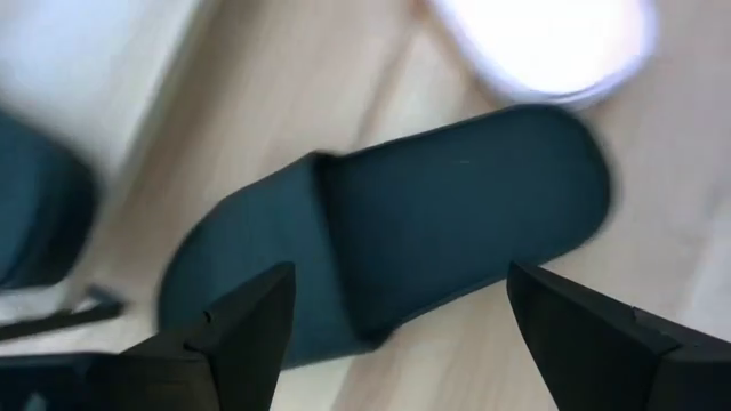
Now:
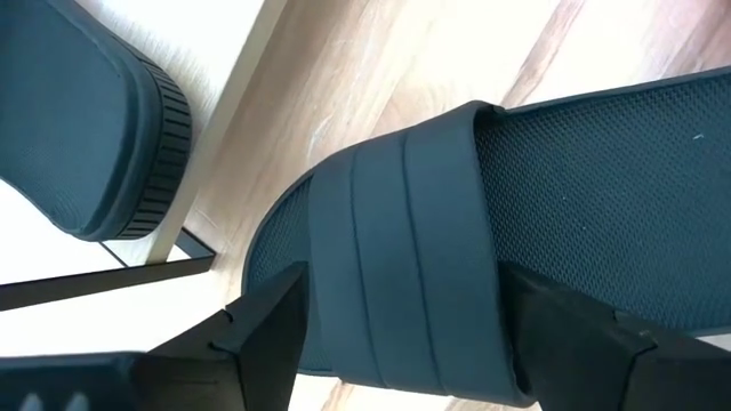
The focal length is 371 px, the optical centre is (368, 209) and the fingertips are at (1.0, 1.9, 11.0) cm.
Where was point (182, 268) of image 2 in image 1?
[91, 315]
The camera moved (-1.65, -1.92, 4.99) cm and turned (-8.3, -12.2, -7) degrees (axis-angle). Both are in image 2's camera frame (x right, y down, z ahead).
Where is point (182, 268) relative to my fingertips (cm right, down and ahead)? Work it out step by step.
Match in image 1: (91, 315)
Lens distortion: small
With the camera's turn undone = (91, 315) rotated by (8.3, 12.2, 7) degrees = (197, 225)
Disparity in y = 225 - 268 = -43 px
Pixels from centre = 225 - 209 = 16 px
Depth = (focal length * move down - pixels from centre * move ahead) / disparity = (371 * (-1.92) - 16 * 4.99) / (-43) = (-712.32 - 79.84) / (-43) = -792.16 / (-43) = 18.4 cm
Right of the camera = (x - centre x) * depth / focal length = (182 - 368) * 18.4 / 371 = -9.2 cm
Down from the camera = (y - centre y) * depth / focal length = (268 - 209) * 18.4 / 371 = 2.9 cm
Offset = (right, down, depth) - fingertips = (-9.2, 2.9, 18.4) - (1.0, 1.9, 11.0) = (-10.2, 1.0, 7.4) cm
Would the fingertips close on that exact spot? no
